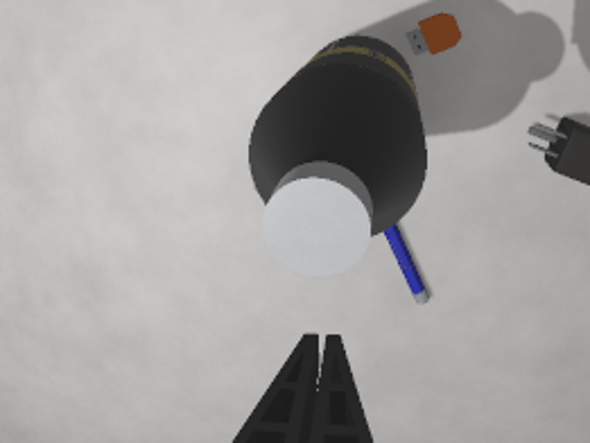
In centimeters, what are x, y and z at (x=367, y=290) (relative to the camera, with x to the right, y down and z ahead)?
(5.0, 4.8, 37.4)

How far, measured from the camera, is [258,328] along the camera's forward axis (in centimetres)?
40.4

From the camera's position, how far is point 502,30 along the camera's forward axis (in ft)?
0.933

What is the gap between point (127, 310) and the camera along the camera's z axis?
0.420 metres

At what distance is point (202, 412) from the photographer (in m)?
0.456

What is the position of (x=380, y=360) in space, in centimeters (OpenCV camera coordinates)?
(6.3, 10.6, 39.9)

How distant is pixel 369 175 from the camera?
0.540ft

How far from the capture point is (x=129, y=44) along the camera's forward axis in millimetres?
327

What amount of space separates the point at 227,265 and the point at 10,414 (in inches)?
13.94

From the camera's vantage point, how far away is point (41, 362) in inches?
18.50

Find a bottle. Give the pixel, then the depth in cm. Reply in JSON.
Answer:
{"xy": [346, 134], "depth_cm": 16.7}

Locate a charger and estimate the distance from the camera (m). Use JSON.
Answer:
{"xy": [577, 150], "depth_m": 0.279}

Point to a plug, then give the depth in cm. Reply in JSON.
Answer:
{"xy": [435, 35], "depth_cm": 28.5}

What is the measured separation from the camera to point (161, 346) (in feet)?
1.410

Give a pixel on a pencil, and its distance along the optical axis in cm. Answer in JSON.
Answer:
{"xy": [408, 265], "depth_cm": 35.0}
